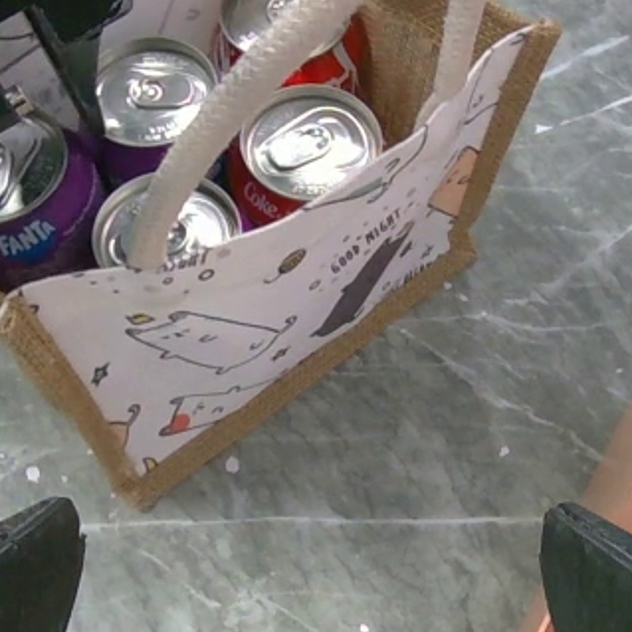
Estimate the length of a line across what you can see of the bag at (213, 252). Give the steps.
Actual size: about 20.5 cm
Opposite edges: (39, 385), (520, 20)
Apparent size = sqrt((520 - 39)^2 + (385 - 20)^2) = 604 px
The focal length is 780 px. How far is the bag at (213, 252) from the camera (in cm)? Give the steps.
Distance from the camera = focal length * actual size / apparent size = 780 * 20.5 / 604 = 26.5 cm
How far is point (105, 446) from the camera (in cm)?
30.4
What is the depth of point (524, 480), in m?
0.375
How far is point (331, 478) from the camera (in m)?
0.373
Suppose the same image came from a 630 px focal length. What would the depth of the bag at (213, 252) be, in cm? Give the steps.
Distance from the camera = focal length * actual size / apparent size = 630 * 20.5 / 604 = 21.4 cm
